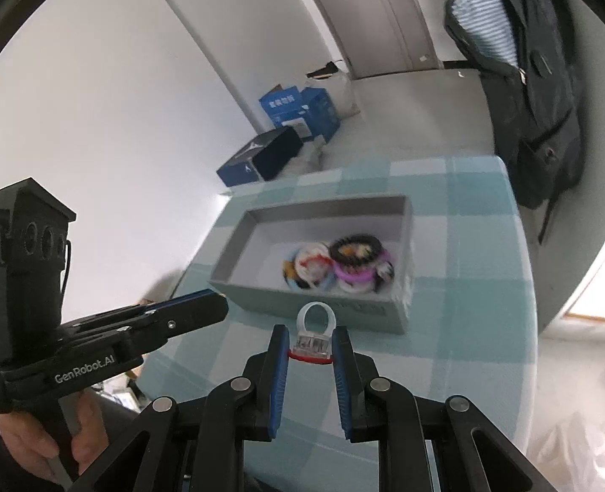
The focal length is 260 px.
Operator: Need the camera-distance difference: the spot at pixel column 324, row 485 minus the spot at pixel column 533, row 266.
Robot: -33.9 centimetres
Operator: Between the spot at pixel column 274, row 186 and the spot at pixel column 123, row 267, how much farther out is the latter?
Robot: 43.0 centimetres
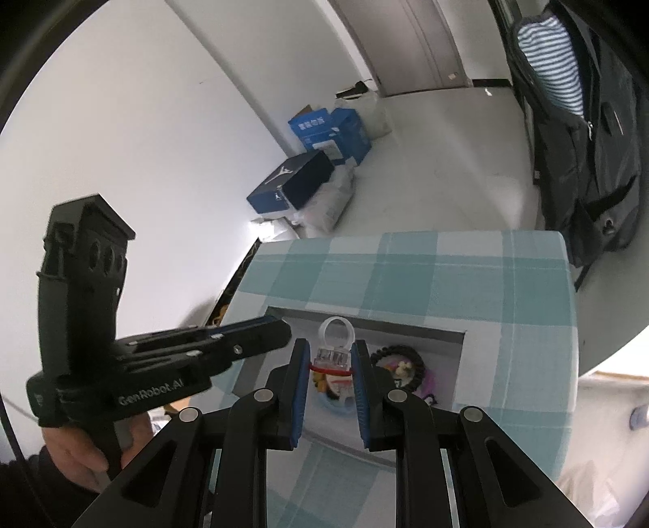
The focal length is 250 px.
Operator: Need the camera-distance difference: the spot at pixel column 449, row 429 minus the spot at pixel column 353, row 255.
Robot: -24.6 centimetres
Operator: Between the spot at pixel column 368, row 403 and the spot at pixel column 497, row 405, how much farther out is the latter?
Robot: 7.3 centimetres
